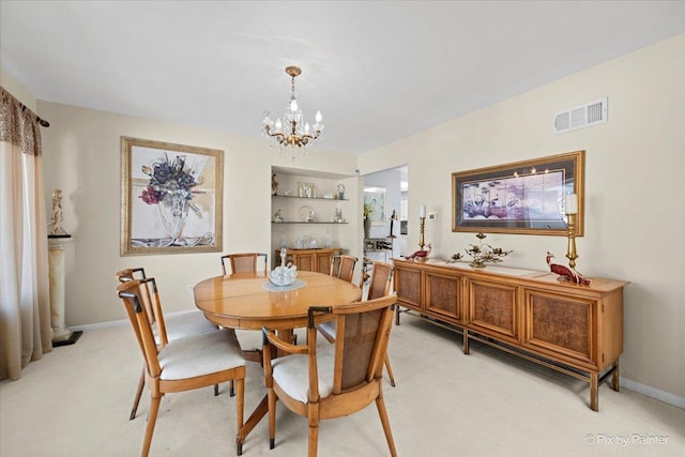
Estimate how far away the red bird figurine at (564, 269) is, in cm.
223.8
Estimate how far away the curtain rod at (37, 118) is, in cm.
290.7
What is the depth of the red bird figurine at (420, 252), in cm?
347.7
